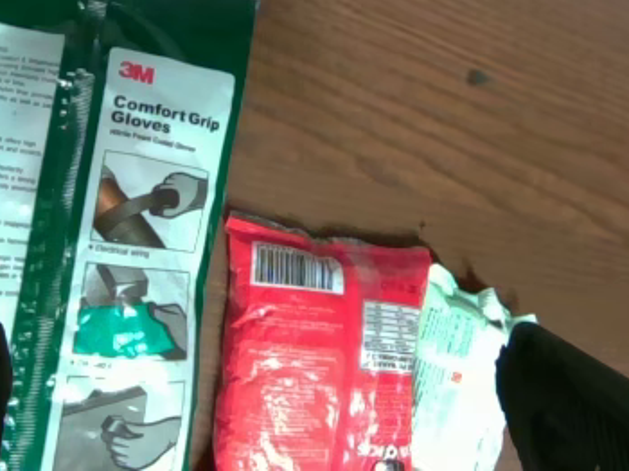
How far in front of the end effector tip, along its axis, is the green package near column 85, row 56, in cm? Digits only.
17.4
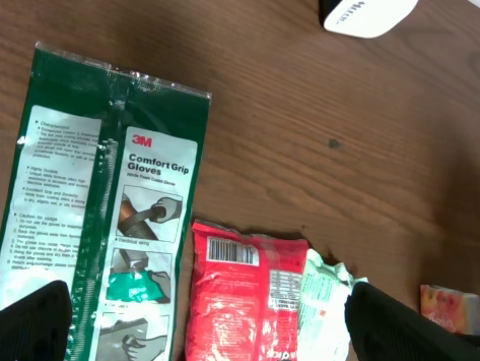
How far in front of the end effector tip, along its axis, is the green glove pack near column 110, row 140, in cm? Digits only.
17.0
